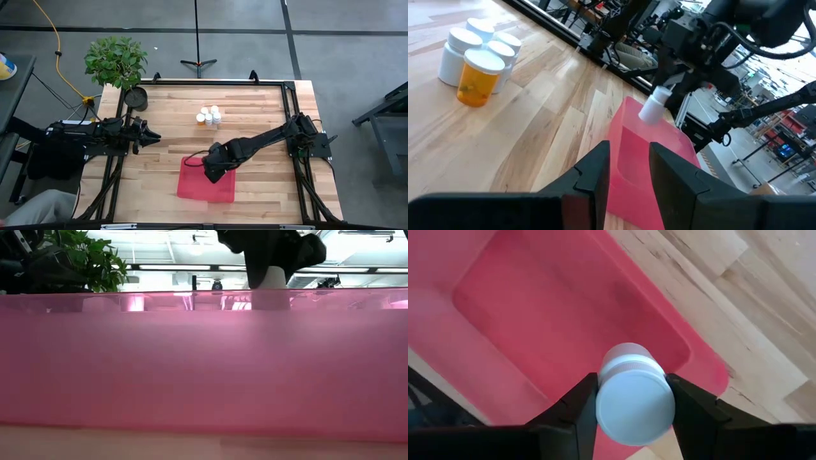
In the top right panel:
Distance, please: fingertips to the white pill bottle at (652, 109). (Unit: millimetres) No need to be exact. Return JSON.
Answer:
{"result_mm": 296}
